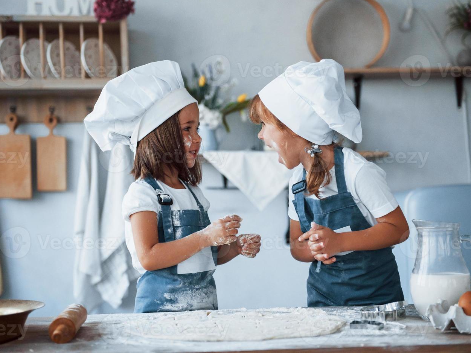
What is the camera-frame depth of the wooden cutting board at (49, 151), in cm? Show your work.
Opposite edges: (52, 111), (52, 191)
Real span parallel to the image plane ≈ 32.8 cm
Span in pixels = 191 - 111 = 80 px
Focal length ≈ 480 px
Distance = focal length · real span / span in pixels = 480 · 32.8 / 80 = 196.8 cm
